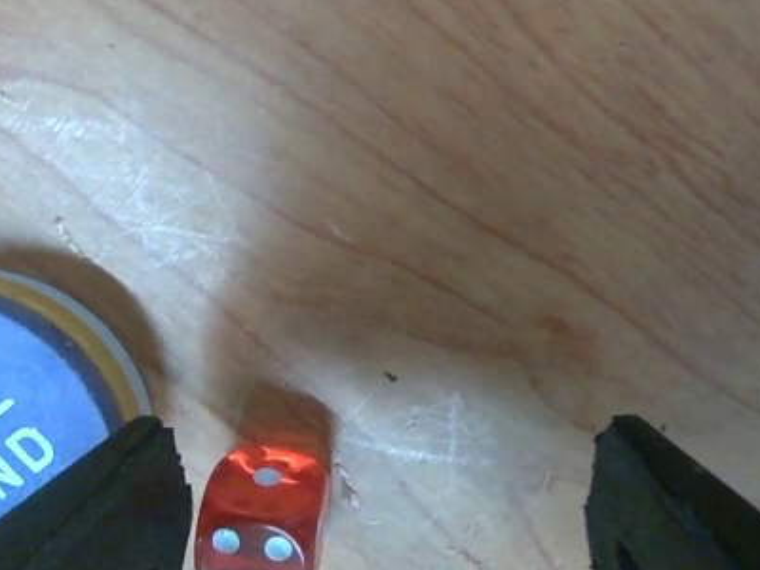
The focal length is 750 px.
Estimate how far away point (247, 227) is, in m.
0.101
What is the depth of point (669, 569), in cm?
6.9
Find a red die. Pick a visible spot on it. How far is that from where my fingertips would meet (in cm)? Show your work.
Where the fingertips would meet: at (385, 454), depth ≈ 9.5 cm
Red die: at (265, 496), depth ≈ 9.7 cm
Ahead = object depth - fingertip depth = 9.7 - 9.5 = 0.2 cm
Right of the fingertips ≈ -1.6 cm
Down from the fingertips ≈ 0.6 cm
Distance = sqrt(ahead^2 + right^2 + down^2) = sqrt(0.2^2 + (-1.6)^2 + 0.6^2) = 1.7 cm
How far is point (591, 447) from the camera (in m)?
0.104
